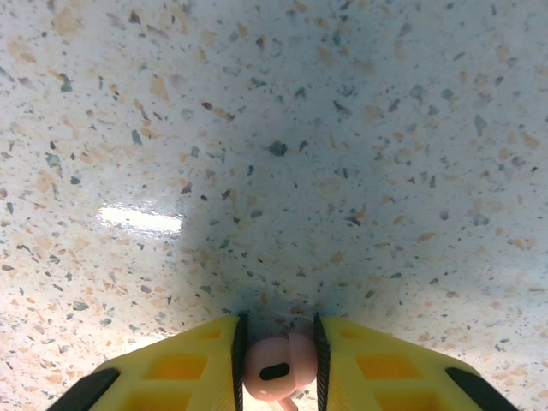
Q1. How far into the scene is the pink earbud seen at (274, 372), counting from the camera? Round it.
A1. 3 in

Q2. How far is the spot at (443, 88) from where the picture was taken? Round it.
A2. 3 in

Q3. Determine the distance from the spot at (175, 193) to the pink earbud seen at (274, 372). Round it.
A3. 2 in

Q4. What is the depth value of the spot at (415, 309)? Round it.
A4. 3 in

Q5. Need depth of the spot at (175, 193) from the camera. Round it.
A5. 3 in

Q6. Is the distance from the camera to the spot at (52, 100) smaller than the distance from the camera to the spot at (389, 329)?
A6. yes

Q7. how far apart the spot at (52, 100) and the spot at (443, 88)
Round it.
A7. 3 in

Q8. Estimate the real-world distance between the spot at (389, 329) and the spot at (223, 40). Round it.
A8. 3 in

